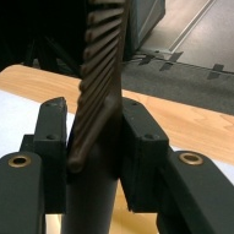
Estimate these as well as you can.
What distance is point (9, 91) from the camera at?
19.7in or so.
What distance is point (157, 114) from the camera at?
16.6in or so.
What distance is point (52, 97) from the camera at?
18.7in or so.
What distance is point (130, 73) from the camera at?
64.0in or so.
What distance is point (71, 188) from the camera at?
3.5in or so.
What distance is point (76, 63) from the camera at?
57.5in or so.
